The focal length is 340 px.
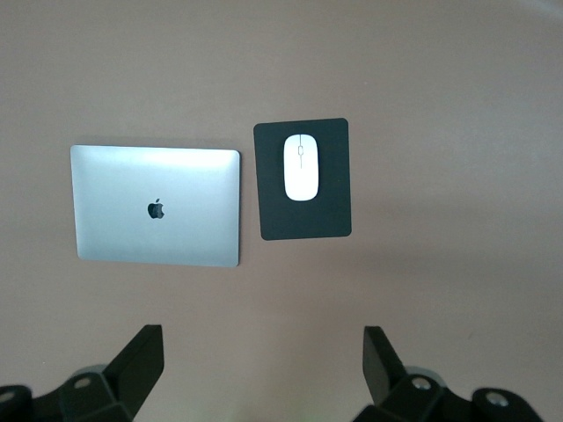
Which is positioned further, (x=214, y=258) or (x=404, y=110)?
(x=214, y=258)

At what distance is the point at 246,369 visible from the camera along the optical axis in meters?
0.669

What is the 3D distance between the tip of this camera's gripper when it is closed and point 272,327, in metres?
0.513

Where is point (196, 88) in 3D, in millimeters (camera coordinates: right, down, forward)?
(-151, -219, 587)

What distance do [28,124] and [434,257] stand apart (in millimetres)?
771

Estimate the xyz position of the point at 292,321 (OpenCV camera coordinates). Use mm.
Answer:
(16, 203, 650)

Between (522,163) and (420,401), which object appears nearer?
(420,401)

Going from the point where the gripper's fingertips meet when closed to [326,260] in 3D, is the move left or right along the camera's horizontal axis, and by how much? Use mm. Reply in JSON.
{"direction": "right", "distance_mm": 89}

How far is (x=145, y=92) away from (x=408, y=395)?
2.048ft

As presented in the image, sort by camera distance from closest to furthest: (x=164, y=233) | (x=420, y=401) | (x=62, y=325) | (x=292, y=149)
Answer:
(x=420, y=401) → (x=292, y=149) → (x=164, y=233) → (x=62, y=325)

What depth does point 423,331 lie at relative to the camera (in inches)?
25.37

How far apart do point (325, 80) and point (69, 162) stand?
1.578 ft

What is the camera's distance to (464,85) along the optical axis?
22.53 inches

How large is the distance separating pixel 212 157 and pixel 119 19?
11.02 inches

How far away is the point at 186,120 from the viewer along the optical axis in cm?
59.6

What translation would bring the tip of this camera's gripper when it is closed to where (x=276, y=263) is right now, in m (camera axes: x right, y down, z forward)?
(-0.004, 0.028, 0.468)

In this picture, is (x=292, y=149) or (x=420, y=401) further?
(x=292, y=149)

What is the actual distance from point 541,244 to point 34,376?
3.321ft

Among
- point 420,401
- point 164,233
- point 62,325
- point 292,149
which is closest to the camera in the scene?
point 420,401

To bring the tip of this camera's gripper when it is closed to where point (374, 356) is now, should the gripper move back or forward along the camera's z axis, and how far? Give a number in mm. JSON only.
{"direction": "back", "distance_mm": 32}

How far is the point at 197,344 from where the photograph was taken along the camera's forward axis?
0.664 meters

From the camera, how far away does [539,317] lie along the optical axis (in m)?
0.633

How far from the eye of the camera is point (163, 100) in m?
0.592

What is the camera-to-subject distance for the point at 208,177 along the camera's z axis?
0.601m

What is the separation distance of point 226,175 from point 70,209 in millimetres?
303

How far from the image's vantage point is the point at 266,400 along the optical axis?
67.9 cm

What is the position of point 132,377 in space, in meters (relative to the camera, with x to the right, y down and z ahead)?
(-0.054, 0.058, 0.121)
